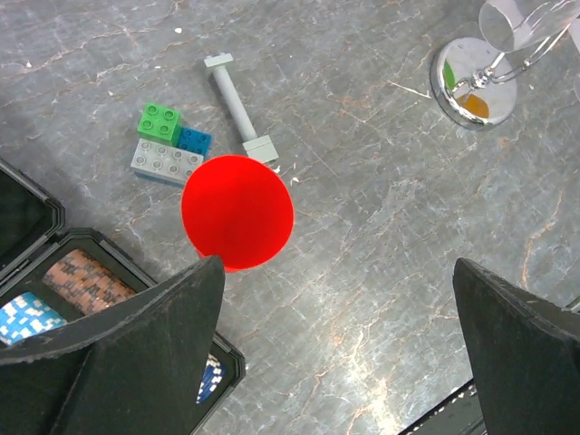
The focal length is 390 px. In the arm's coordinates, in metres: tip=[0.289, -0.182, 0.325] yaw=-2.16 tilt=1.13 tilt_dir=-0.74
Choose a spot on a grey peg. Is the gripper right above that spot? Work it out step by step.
Grey peg: at (257, 145)
Spot straight below the gripper: (256, 294)
Offset right in the image ≈ -0.009 m
Offset up in the image ≈ 0.163 m
Image right, in the arm's axes = (cos(yaw), sin(yaw)) = (cos(-2.16), sin(-2.16)) = (-0.556, -0.831)
Image up, in the arm's axes = (-sin(yaw), cos(yaw)) = (0.831, -0.556)
Move = offset right × image right + offset up × image up = -0.009 × (-0.556, -0.831) + 0.163 × (0.831, -0.556) = (0.140, -0.083) m
Target = tip + move = (0.289, -0.182) + (0.140, -0.083) = (0.429, -0.265) m
Length of the move = √(0.140² + (-0.083)²) = 0.163 m
Lined up (within 0.02 m)? 0.163 ≥ 0.02, so no
